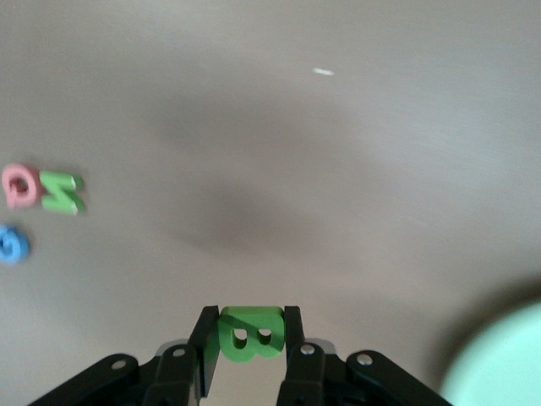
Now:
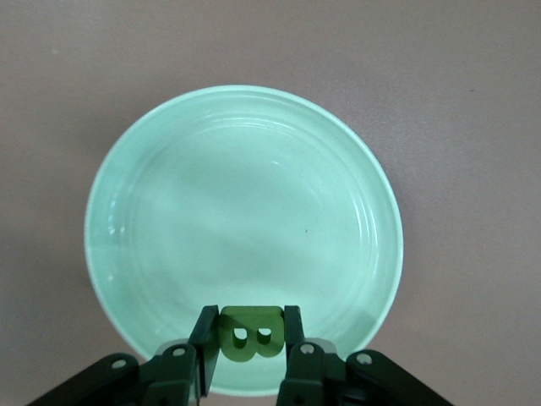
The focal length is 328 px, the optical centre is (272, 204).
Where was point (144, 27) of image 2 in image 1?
[526, 211]
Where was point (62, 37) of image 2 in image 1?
[433, 214]
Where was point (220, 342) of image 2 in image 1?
on the gripper
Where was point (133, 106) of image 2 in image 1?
[495, 280]
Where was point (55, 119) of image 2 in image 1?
[408, 284]
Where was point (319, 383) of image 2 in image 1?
on the gripper
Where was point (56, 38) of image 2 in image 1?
[427, 215]
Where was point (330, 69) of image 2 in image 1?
out of view
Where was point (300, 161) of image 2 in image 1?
out of view
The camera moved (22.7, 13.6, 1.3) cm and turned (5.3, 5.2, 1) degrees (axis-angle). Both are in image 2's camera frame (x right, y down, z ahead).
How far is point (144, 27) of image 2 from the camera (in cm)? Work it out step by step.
Same point in image 1: (526, 211)
Lens distortion: small
Corrected for the turn = (526, 211) rotated by (-5.3, -5.2, -1) degrees = (483, 236)
Disparity in x = 483 − 144 = 339 px
Pixels from centre = 483 − 272 = 211 px
Depth = (focal length × move right − pixels from centre × move ahead) ÷ disparity = (328 × 22.7 − 211 × 1.3) ÷ 339 = (7445.6 − 274.3) ÷ 339 = 7171.3 ÷ 339 = 21.2 cm
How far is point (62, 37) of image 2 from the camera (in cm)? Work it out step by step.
Same point in image 1: (433, 214)
Lens distortion: small
Corrected for the turn = (433, 214) rotated by (-5.3, -5.2, -1) degrees = (399, 241)
Disparity in x = 399 − 62 = 337 px
Pixels from centre = 399 − 272 = 127 px
Depth = (focal length × move right − pixels from centre × move ahead) ÷ disparity = (328 × 22.7 − 127 × 1.3) ÷ 337 = (7445.6 − 165.1) ÷ 337 = 7280.5 ÷ 337 = 21.6 cm
